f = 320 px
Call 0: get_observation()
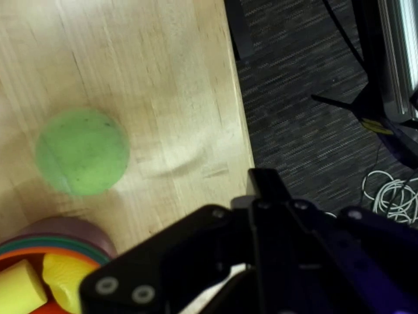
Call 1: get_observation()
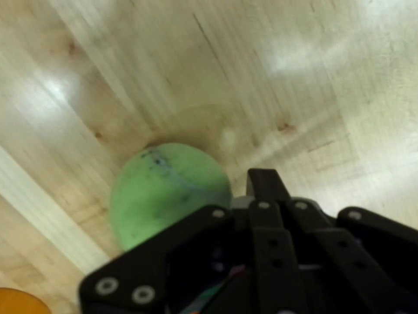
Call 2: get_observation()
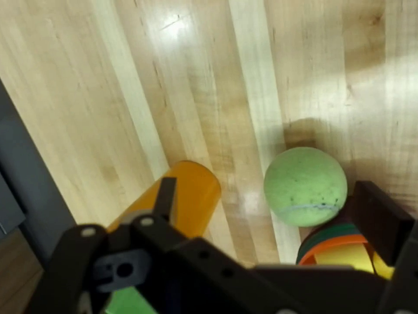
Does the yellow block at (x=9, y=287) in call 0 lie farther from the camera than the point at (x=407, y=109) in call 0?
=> nope
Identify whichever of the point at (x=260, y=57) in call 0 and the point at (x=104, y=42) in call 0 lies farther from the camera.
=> the point at (x=260, y=57) in call 0
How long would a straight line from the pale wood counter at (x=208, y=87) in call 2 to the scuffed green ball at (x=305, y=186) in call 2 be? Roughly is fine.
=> 12 centimeters
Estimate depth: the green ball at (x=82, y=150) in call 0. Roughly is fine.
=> 25 centimeters
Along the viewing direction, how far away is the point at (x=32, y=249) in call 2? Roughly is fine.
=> 289 centimeters
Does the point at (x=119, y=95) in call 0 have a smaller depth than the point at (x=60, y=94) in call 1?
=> nope
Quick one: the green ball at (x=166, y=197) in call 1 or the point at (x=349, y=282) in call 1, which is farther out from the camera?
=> the green ball at (x=166, y=197) in call 1
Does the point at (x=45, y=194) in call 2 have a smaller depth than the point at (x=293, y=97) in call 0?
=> nope
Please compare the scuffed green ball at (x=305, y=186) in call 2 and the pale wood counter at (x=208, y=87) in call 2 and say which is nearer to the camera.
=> the scuffed green ball
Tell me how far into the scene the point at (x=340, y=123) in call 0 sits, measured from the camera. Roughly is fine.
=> 142 centimeters
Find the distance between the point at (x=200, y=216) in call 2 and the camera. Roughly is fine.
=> 29 centimeters
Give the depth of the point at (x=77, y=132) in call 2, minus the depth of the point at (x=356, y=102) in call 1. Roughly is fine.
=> 21 centimeters
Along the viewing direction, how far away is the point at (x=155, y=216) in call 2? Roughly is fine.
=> 12 centimeters
